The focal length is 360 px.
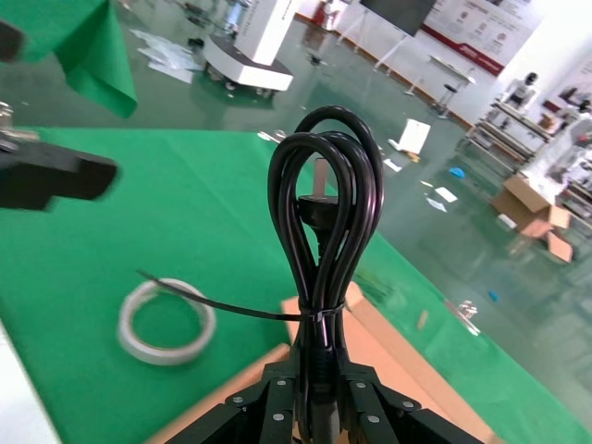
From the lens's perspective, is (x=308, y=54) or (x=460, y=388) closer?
(x=460, y=388)

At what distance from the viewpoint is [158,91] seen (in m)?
2.403

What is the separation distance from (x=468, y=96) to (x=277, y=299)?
7.654 meters

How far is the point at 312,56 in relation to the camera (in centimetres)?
545.7

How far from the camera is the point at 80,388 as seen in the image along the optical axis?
29.0 centimetres

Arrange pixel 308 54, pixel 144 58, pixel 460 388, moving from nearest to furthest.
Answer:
pixel 460 388 → pixel 144 58 → pixel 308 54

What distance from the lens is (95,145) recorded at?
521 mm

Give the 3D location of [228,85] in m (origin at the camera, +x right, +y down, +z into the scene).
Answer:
(-0.568, -1.141, 2.970)

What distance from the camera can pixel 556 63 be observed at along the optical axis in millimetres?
6173

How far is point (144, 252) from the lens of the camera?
0.422 m

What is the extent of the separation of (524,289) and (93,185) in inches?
139.28

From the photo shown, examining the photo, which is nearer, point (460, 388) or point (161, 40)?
point (460, 388)

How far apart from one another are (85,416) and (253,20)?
295.8 cm

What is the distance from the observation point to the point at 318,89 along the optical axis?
14.079 feet

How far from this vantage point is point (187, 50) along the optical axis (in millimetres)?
3145

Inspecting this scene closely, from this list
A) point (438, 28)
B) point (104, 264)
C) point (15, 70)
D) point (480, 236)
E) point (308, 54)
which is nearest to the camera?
point (104, 264)

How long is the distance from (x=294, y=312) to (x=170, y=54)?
121.74 inches

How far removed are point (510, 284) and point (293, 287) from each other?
3050 mm

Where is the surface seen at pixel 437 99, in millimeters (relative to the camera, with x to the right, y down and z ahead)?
(2774, -2478, 7147)

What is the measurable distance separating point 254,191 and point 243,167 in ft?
0.223

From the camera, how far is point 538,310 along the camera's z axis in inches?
113.62

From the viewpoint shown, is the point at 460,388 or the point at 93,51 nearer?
the point at 460,388

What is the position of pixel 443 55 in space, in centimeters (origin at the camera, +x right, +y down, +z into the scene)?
(281.7, -328.0, 695.8)
